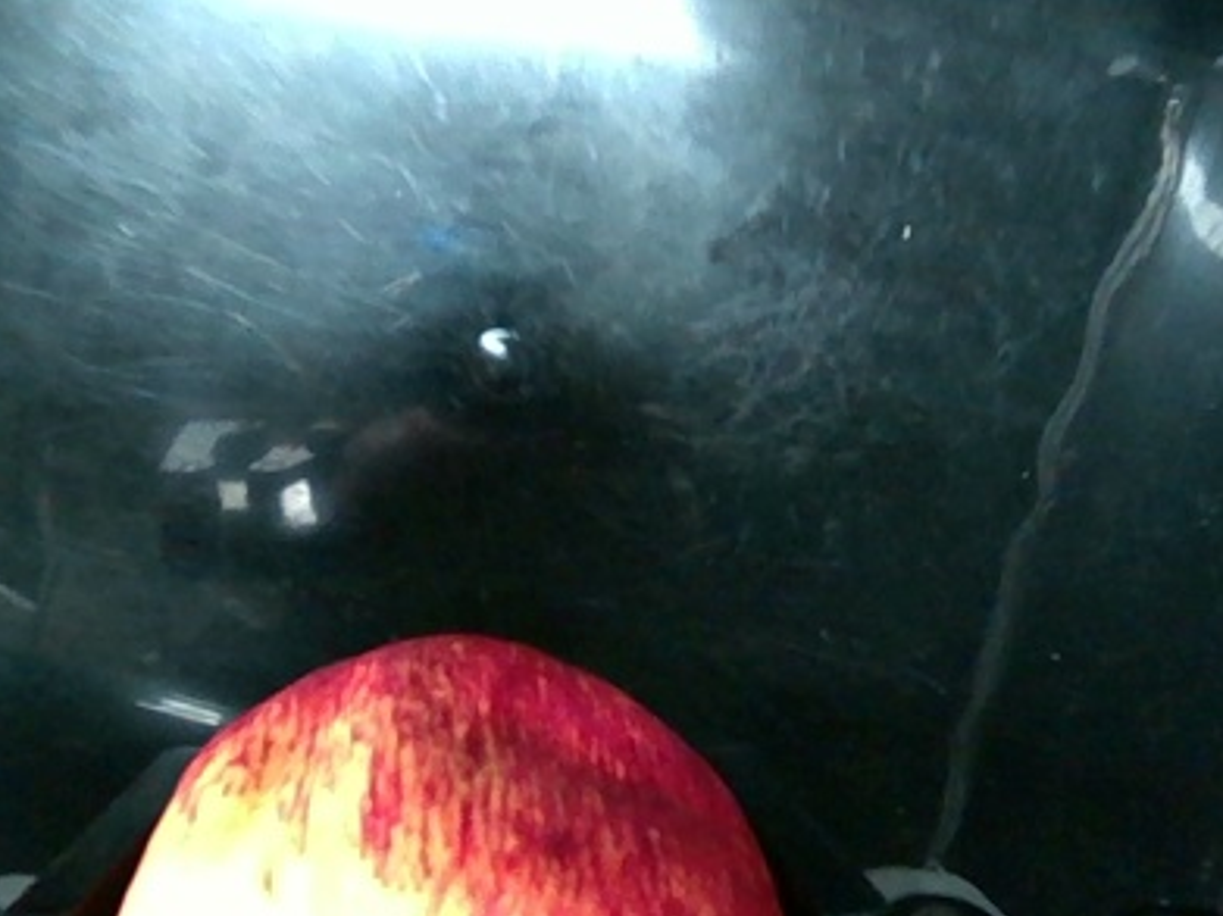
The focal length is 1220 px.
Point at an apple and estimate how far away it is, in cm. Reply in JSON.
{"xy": [448, 855], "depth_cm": 10.0}
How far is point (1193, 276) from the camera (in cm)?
19.6
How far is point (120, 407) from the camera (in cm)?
18.8
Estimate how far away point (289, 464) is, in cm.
19.0
